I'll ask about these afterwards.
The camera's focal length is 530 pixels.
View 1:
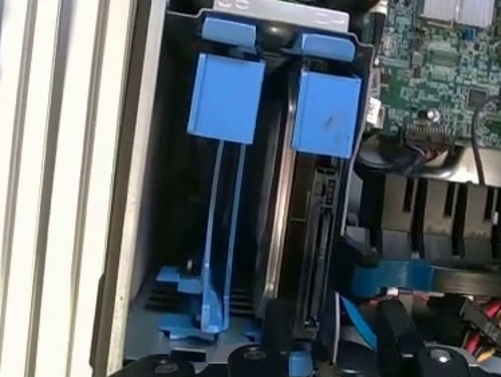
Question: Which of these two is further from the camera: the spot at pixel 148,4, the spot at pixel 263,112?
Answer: the spot at pixel 263,112

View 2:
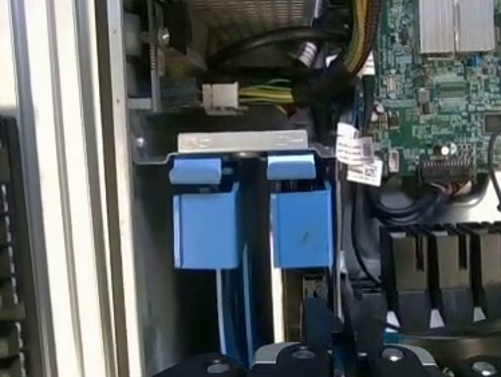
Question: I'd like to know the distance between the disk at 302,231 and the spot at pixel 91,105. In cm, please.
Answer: 21.5 cm

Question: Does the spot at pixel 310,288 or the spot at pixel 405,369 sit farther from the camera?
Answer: the spot at pixel 310,288

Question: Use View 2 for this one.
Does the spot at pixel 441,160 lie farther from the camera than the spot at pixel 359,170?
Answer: yes

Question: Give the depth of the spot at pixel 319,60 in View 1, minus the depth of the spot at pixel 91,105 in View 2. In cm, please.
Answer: -17.4 cm

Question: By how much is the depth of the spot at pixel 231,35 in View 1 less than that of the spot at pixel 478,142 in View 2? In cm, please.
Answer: 14.6 cm

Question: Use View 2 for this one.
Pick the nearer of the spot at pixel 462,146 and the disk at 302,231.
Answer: the disk at 302,231

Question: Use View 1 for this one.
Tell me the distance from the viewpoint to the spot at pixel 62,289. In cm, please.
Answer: 33.7 cm

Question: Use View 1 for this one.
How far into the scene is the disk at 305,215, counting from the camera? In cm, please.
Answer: 18.2 cm

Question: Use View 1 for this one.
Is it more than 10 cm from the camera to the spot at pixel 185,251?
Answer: yes

